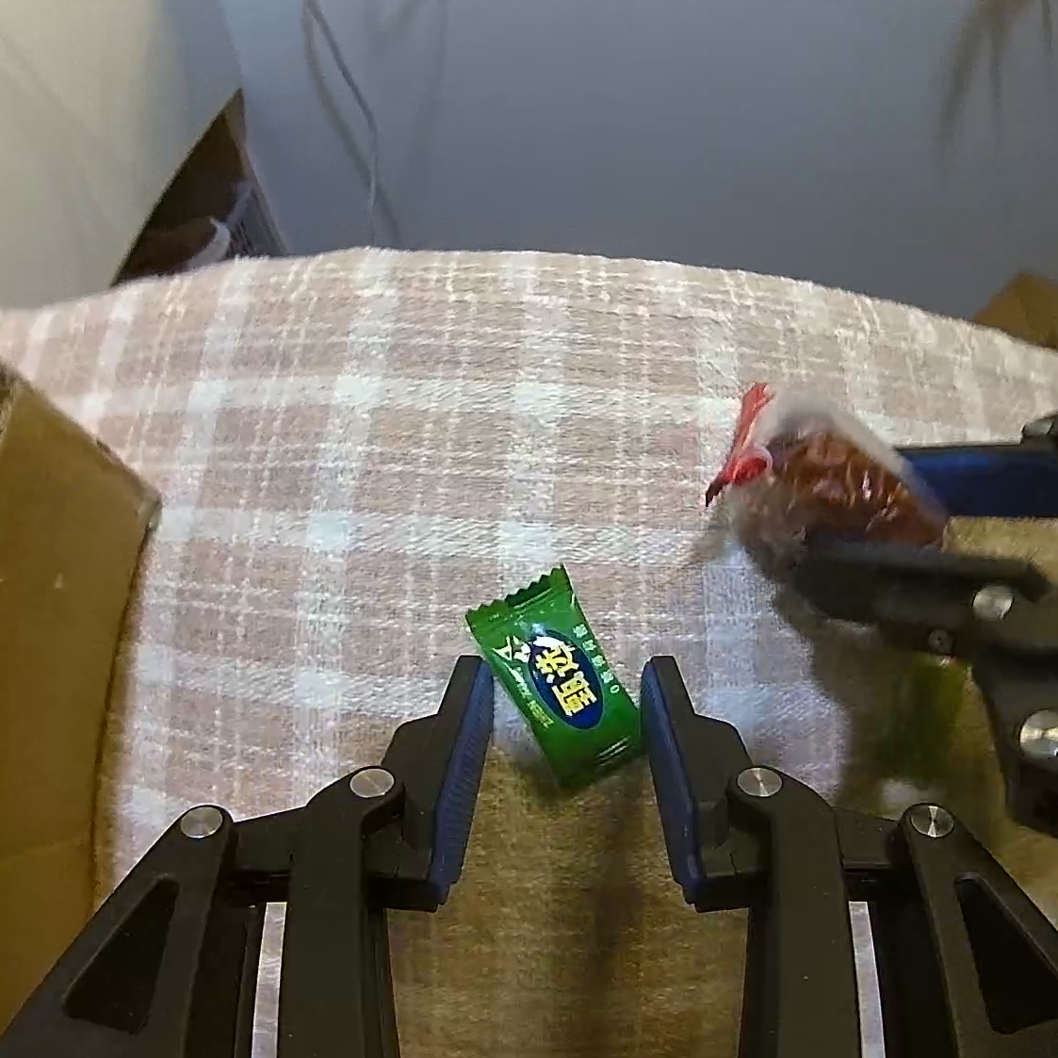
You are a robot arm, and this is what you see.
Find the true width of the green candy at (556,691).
2.2cm
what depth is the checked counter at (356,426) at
14.3cm
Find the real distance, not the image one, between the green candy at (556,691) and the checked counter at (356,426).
8.3cm
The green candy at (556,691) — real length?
4.4cm
